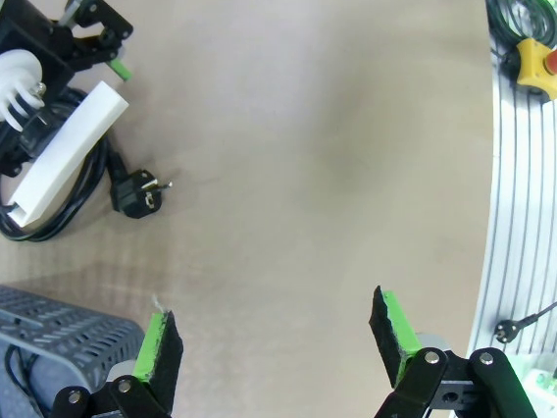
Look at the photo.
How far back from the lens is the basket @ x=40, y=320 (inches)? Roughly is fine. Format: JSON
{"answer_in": 9}
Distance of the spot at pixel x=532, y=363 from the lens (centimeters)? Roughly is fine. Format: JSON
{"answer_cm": 42}
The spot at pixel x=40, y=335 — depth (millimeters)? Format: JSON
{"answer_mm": 200}
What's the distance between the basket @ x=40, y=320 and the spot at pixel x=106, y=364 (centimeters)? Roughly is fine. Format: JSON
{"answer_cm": 8}
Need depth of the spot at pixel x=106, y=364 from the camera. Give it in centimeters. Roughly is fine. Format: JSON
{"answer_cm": 21}
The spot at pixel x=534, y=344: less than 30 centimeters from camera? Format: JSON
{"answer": false}
